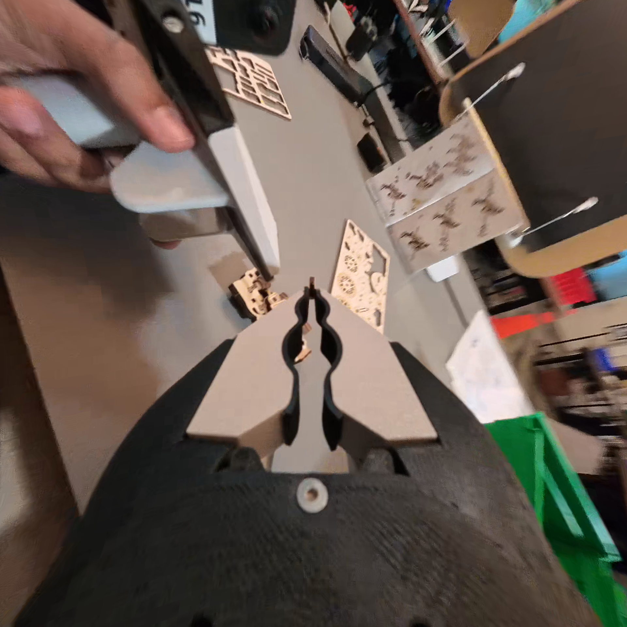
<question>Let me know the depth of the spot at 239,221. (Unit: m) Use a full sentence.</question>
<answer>The range from the camera to the spot at 239,221 is 0.143 m.</answer>
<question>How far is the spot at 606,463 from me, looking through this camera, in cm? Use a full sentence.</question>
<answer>From the viewpoint of this photo, the spot at 606,463 is 187.5 cm away.</answer>
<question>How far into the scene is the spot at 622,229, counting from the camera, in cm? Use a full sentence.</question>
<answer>The spot at 622,229 is at a depth of 35.2 cm.</answer>
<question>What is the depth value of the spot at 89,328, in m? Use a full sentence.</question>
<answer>The range from the camera to the spot at 89,328 is 0.152 m.</answer>
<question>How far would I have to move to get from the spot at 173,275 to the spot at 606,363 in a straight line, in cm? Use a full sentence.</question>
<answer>Taking depth into account, the spot at 173,275 and the spot at 606,363 are 501.9 cm apart.</answer>
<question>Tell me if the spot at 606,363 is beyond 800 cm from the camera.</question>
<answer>No.</answer>
